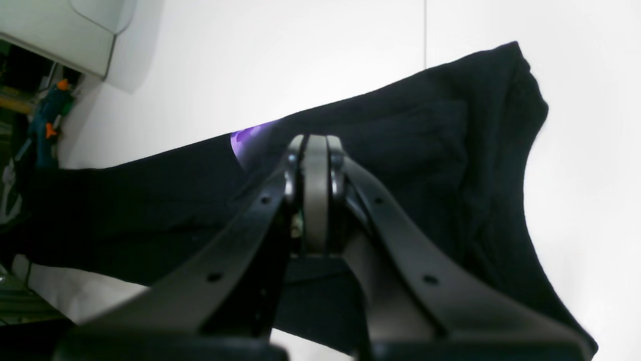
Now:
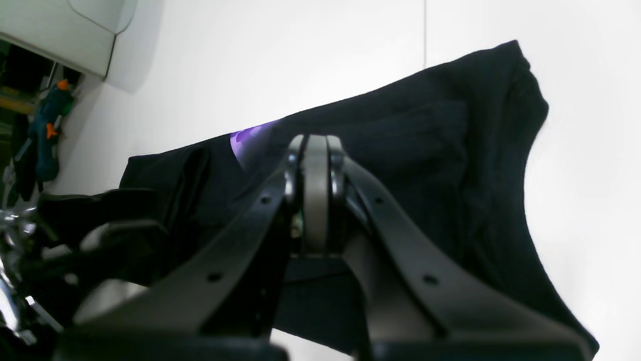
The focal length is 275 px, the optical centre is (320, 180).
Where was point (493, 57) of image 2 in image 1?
[493, 58]
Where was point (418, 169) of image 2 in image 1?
[417, 168]
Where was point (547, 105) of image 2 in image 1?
[546, 106]
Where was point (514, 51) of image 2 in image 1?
[514, 53]
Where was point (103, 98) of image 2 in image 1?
[102, 98]
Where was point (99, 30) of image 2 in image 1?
[99, 31]
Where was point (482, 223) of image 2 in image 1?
[481, 223]
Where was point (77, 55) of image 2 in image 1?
[77, 55]
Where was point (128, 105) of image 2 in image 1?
[127, 104]
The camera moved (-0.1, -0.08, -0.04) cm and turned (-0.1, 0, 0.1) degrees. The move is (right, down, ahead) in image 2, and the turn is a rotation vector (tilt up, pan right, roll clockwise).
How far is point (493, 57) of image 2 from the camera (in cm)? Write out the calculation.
In image 1: (493, 58)
Lens distortion: small
With the camera's turn undone = (493, 58) rotated by (0.1, 0, -0.1) degrees = (493, 57)
Shift in x = 493 - 493 = 0 px, too small to triangulate
Depth: about 19.2 cm
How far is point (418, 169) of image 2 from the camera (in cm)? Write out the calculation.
In image 1: (417, 168)
Lens distortion: small
With the camera's turn undone = (417, 168) rotated by (0.1, 0, -0.1) degrees = (417, 167)
Shift in y = 167 - 169 = -2 px, too small to triangulate
Depth: about 18.3 cm
